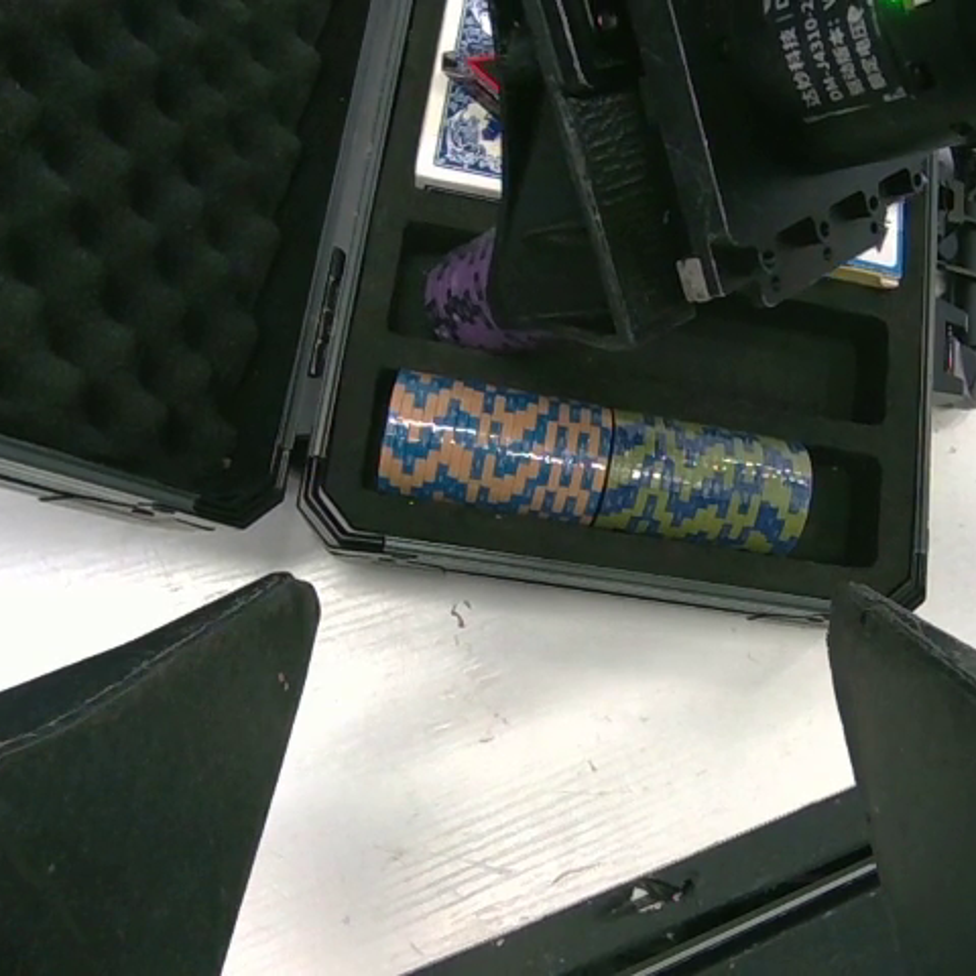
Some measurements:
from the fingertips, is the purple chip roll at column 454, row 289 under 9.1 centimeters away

No.

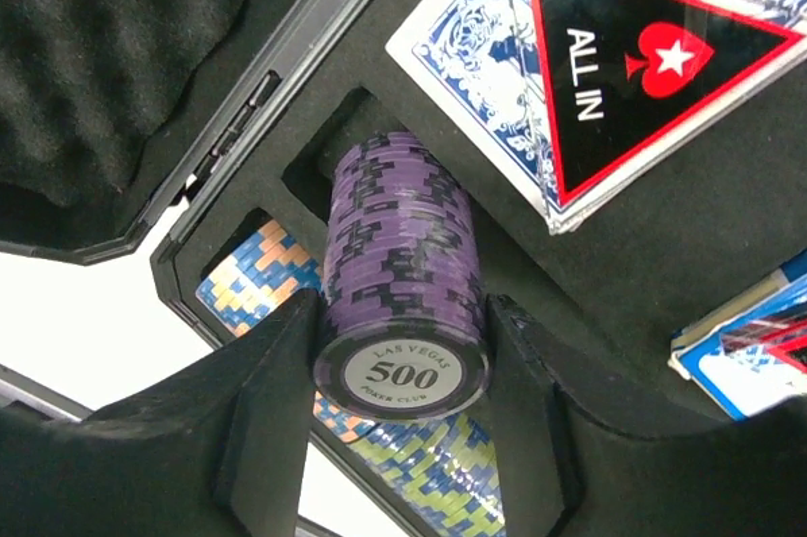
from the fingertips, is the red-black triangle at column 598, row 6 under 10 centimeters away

Yes.

